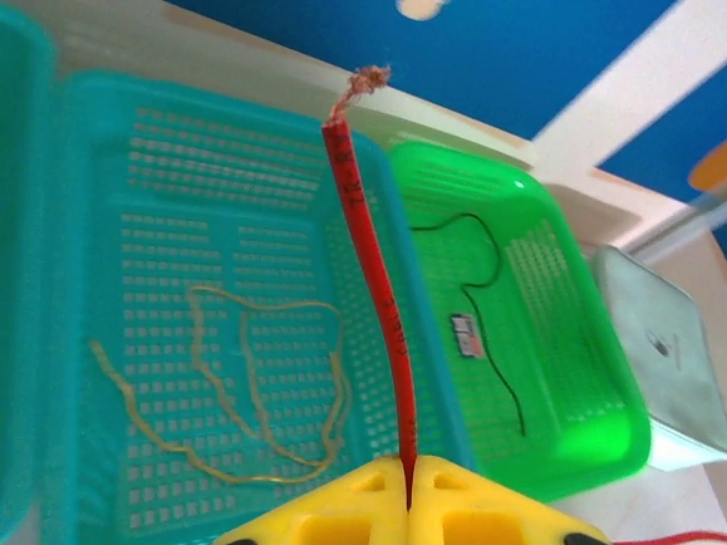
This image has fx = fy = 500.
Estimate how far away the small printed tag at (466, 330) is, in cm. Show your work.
Actual span ~ 5.1 cm
Edge pixels: (461, 314), (474, 356)
Apparent span = sqrt((474 - 461)**2 + (356 - 314)**2) = 44 px
Distance = focal length * actual span / apparent span = 500 * 5.1 / 44 = 58.0 cm
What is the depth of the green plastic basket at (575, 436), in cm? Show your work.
Actual span ~ 37.0 cm
Edge pixels: (481, 158), (577, 491)
Apparent span = sqrt((577 - 481)**2 + (491 - 158)**2) = 347 px
Distance = focal length * actual span / apparent span = 500 * 37.0 / 347 = 53.3 cm
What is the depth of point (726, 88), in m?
0.580
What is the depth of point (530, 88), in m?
0.530
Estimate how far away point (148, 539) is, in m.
0.321
